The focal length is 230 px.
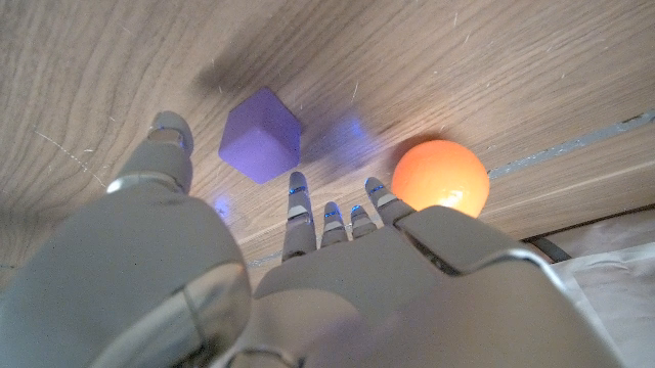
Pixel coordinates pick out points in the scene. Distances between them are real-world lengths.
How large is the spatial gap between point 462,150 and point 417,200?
0.050m

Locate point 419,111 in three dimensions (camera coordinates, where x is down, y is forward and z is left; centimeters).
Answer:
(-5.6, 18.1, -7.6)

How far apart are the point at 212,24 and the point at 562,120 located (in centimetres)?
27.5

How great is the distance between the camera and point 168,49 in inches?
5.43

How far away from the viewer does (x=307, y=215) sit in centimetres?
13.5

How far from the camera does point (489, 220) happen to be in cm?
34.1

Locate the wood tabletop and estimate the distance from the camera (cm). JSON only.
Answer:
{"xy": [430, 61], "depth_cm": 15.0}

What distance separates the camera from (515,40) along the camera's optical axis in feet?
0.467

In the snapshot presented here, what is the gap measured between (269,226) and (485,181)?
10.07 inches

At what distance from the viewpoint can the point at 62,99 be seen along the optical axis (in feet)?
0.527

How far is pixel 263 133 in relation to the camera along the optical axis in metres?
0.140

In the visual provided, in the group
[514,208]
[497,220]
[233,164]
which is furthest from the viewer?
[497,220]

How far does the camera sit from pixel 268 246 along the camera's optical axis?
1.269ft

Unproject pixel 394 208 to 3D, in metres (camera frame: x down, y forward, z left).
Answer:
(0.009, 0.114, -0.036)

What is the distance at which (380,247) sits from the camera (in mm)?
71

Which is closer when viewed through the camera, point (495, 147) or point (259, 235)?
point (495, 147)

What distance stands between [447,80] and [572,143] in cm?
16.2

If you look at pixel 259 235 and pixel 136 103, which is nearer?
pixel 136 103
